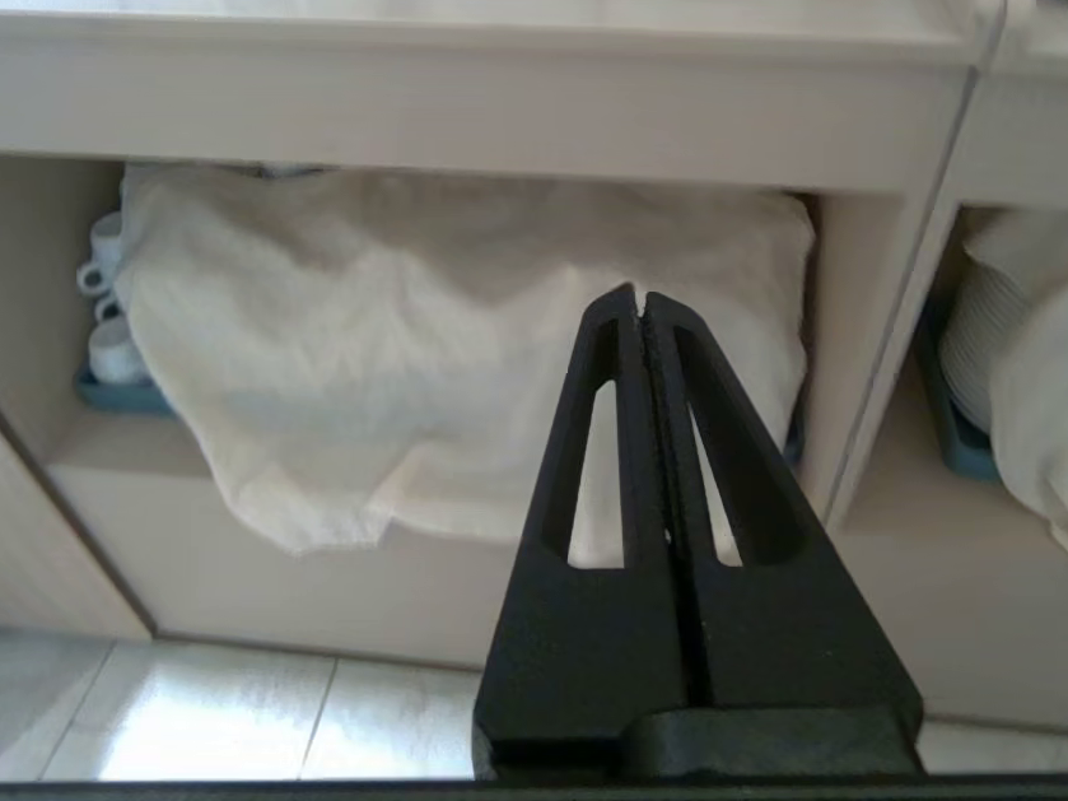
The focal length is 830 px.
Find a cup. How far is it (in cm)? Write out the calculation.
Location: (117, 366)
Endpoints: (100, 324), (124, 384)
Span in the image = √((124 - 100)² + (384 - 324)²) = 65 px
Actual span ≈ 7.2 cm
Depth = focal length · actual span / span in the image = 830 · 7.2 / 65 = 91.9 cm
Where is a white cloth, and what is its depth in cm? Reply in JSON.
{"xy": [355, 302], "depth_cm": 82.1}
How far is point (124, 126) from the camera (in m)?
0.575
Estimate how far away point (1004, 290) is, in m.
0.786
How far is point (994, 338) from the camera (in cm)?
80.2
